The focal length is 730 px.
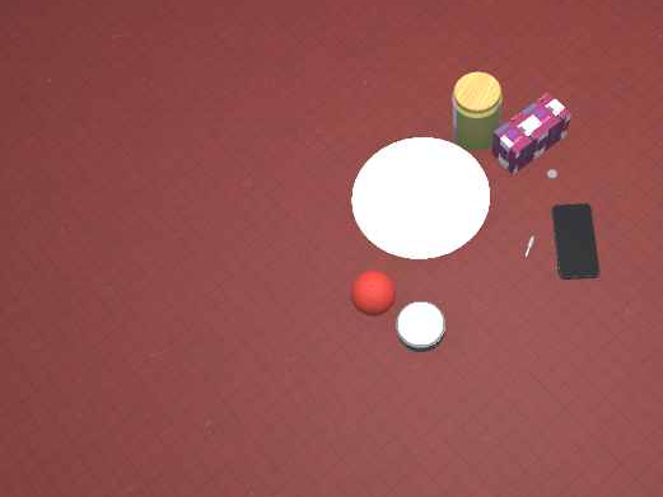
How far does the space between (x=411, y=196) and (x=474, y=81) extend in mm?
234

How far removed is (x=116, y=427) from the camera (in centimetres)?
127.9

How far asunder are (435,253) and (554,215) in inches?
9.02

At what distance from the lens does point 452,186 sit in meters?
1.375

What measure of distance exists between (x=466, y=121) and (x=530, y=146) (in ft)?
0.411

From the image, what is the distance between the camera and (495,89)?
1297 millimetres

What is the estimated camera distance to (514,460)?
3.766ft

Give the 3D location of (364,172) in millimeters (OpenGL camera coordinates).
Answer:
(64, 145, -1401)

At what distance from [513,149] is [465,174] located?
10.7 cm

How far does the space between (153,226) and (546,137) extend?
2.501 feet

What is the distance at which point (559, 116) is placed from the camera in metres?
1.323

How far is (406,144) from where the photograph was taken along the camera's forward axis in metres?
1.414

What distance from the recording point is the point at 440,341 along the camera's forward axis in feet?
4.071

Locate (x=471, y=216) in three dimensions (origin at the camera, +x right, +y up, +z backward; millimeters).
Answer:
(257, 59, -1332)

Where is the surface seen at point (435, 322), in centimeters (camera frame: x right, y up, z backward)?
(17.8, -12.6, -123.3)

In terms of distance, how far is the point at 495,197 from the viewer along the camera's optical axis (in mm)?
1356

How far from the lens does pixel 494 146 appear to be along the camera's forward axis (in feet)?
4.483
